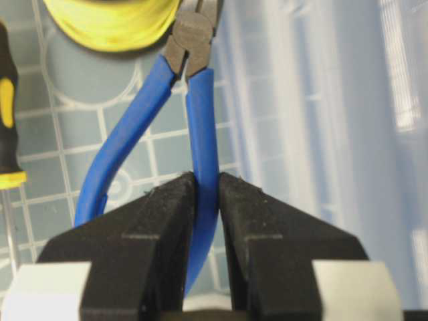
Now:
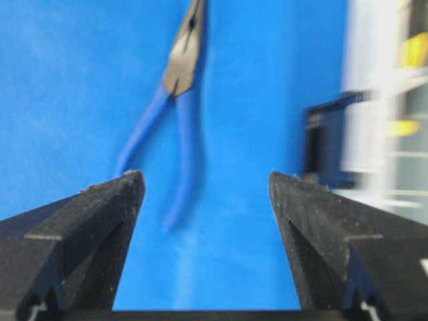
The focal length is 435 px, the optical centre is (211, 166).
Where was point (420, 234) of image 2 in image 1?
on the gripper
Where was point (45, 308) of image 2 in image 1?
on the gripper
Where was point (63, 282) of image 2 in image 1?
on the gripper
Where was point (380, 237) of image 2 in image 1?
on the gripper
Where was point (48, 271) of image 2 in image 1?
on the gripper
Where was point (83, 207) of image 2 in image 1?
on the gripper
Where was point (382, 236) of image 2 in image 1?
on the gripper
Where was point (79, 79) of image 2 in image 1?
out of view
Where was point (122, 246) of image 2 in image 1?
on the gripper
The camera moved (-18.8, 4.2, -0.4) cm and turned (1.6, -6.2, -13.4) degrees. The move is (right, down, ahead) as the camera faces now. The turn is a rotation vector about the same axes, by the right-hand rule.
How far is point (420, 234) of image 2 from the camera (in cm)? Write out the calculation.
In image 1: it moves with the camera, so can't triangulate
Estimated depth ~ 9.1 cm
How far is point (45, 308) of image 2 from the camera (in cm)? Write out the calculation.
In image 1: it moves with the camera, so can't triangulate
Estimated depth ~ 8.0 cm
